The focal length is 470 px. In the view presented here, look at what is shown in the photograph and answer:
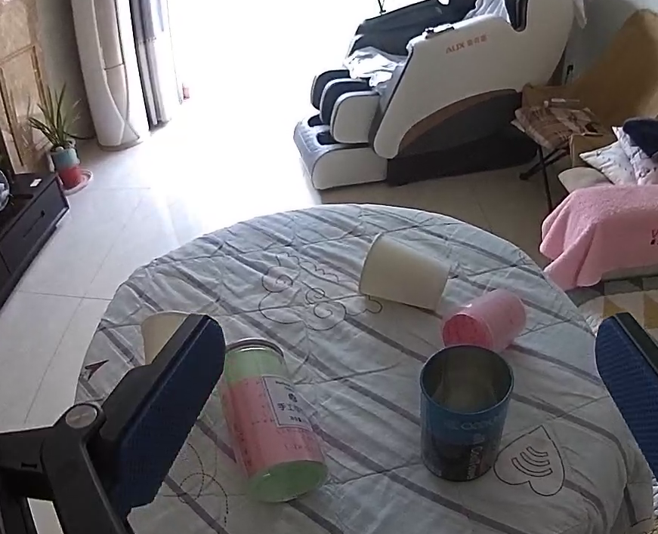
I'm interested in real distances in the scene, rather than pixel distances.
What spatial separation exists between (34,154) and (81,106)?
633 millimetres

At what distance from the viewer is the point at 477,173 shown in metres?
2.15

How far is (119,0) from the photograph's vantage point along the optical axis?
2.14 m

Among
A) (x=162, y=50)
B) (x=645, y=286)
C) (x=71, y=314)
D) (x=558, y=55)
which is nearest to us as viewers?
(x=645, y=286)

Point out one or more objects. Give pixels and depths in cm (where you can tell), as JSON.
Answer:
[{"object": "blue tin", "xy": [467, 413]}, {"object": "pink cup", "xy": [483, 320], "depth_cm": 41.1}, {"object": "white cup", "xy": [404, 274], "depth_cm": 48.9}, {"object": "cream cup", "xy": [162, 330]}, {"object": "massage chair", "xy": [448, 66], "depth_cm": 168.5}]

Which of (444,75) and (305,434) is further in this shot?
(444,75)

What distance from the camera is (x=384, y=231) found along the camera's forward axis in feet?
2.05

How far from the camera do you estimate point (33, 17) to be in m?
1.84

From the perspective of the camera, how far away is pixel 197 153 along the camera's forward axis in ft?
8.08

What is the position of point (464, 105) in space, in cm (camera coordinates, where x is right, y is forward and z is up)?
(57.2, 184.3, 68.8)

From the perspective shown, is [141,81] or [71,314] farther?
[141,81]

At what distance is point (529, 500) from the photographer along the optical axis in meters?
0.32

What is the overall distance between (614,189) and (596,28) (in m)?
1.74

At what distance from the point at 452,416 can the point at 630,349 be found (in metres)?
0.22

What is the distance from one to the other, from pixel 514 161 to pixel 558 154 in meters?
0.42

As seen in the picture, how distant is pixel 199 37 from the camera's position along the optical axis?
2946 mm

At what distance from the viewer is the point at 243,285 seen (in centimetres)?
56.3

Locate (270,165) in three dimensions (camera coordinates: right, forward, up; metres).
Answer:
(-0.306, 2.318, 0.505)
